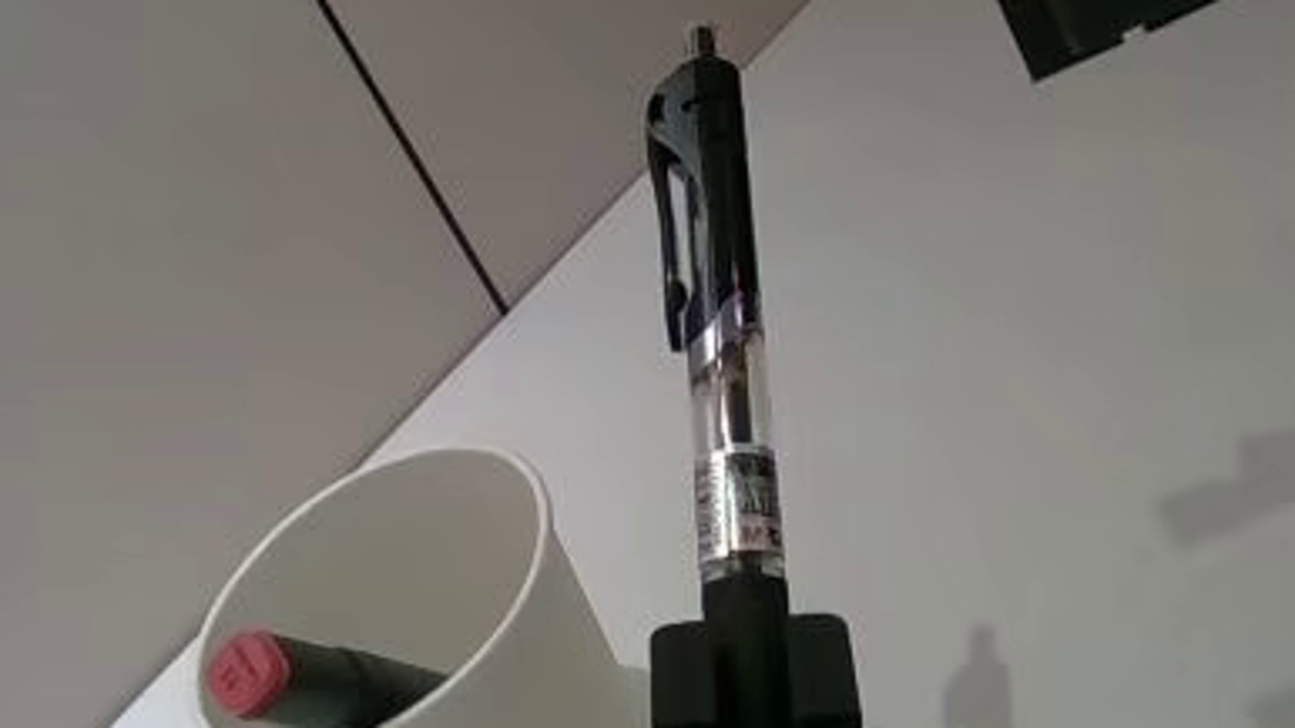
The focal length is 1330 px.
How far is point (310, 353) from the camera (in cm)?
51.2
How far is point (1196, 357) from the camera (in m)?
0.420
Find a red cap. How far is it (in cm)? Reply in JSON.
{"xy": [253, 669], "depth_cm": 23.2}
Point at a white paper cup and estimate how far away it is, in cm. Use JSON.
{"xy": [431, 561], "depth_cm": 32.5}
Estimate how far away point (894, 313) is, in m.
0.482
